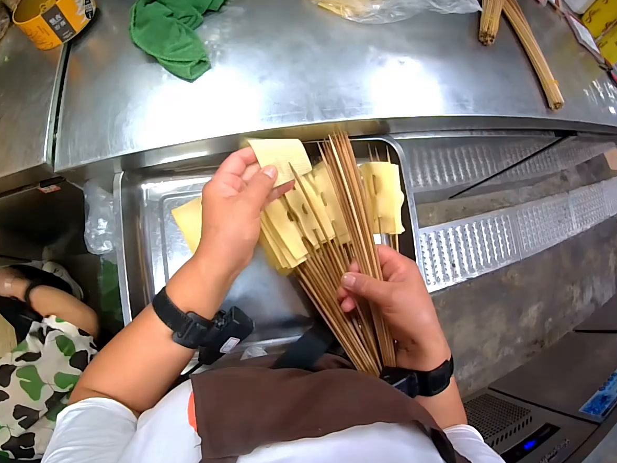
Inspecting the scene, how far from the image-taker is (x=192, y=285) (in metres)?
0.272

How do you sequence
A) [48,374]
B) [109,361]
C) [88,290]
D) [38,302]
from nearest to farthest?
1. [109,361]
2. [48,374]
3. [38,302]
4. [88,290]

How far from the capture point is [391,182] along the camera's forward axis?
39.3cm

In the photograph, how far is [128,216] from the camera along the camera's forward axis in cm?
35.5

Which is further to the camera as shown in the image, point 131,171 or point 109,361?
point 131,171

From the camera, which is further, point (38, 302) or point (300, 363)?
point (38, 302)

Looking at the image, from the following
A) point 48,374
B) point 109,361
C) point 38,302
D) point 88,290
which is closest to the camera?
point 109,361

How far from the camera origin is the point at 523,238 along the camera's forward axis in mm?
1324

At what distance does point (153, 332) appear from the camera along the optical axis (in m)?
0.266

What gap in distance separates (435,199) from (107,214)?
122.0cm

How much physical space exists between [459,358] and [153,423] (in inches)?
52.41

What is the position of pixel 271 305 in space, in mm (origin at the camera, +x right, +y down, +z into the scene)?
(-47, 97, 411)

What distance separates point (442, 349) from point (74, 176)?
20.24 inches

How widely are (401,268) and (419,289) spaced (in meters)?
0.029

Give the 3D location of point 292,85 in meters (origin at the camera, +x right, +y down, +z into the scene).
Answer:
(-0.014, -0.169, 0.346)

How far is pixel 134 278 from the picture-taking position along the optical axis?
34.8 cm

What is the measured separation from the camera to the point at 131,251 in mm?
349

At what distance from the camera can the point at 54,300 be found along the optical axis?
41.4 cm

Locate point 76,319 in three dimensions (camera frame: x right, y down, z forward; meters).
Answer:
(-0.370, 0.149, 0.407)

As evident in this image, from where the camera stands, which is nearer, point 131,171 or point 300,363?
point 300,363

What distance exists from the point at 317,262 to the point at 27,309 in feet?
1.799

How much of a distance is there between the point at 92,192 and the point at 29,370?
27.6cm

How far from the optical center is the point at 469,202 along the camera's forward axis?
4.214 ft
